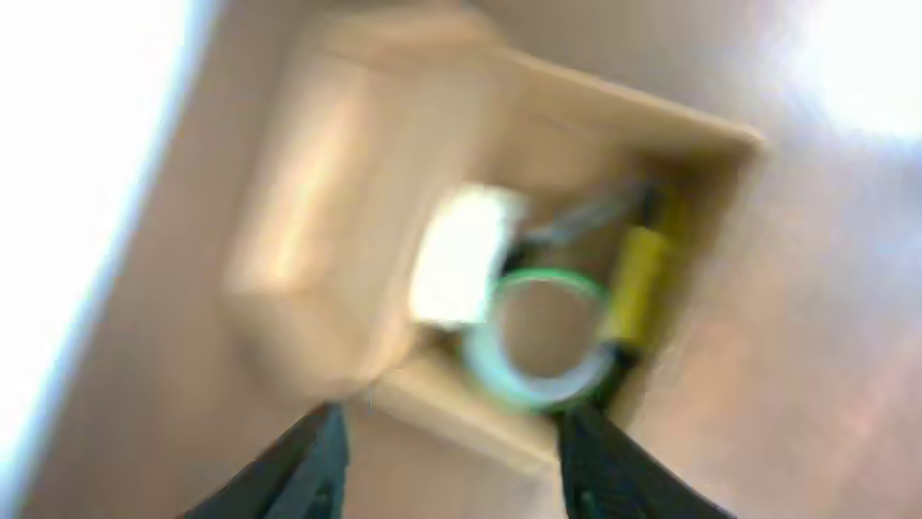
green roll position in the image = (540, 339)
